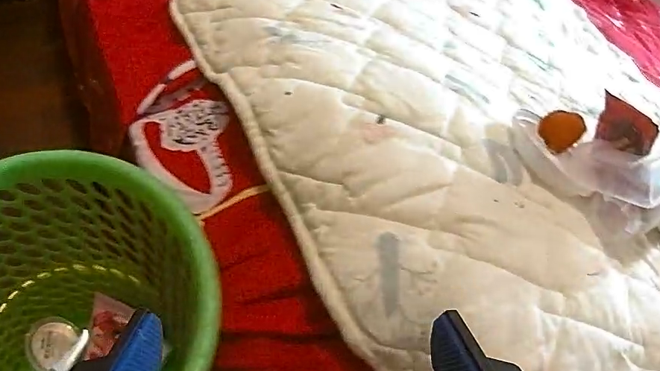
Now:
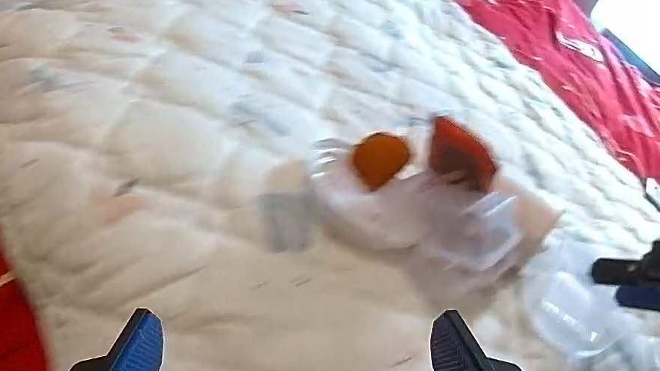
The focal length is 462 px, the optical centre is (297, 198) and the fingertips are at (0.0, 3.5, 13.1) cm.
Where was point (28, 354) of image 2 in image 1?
[273, 256]
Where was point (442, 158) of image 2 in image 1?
[612, 128]
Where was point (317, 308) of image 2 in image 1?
[534, 226]
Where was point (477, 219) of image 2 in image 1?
[644, 169]
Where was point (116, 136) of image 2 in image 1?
[363, 82]
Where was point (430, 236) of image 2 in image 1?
[606, 186]
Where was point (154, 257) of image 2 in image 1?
[411, 171]
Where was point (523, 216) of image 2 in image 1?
out of view
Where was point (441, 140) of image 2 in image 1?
[611, 114]
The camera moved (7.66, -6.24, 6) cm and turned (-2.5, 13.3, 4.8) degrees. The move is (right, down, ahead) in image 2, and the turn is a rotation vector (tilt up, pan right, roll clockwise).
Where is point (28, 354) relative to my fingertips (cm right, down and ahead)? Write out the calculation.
Match in image 1: (273, 256)
Lens distortion: too large to triangulate
Depth ≈ 23.1 cm
Right of the camera ≈ -16.1 cm
Down from the camera ≈ 9.4 cm
Offset = (right, down, depth) - fingertips = (-16.1, 9.4, 23.1) - (0.0, 3.5, 13.1) = (-16.1, 5.9, 10.0) cm
Would the fingertips close on that exact spot? no
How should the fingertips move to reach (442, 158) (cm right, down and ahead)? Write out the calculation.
Match in image 1: (612, 128)
Lens distortion: too large to triangulate
Depth ≈ 28.9 cm
Right of the camera ≈ 9.4 cm
Down from the camera ≈ -2.6 cm
Offset = (right, down, depth) - fingertips = (9.4, -2.6, 28.9) - (0.0, 3.5, 13.1) = (9.4, -6.1, 15.8) cm
Would the fingertips close on that exact spot? no
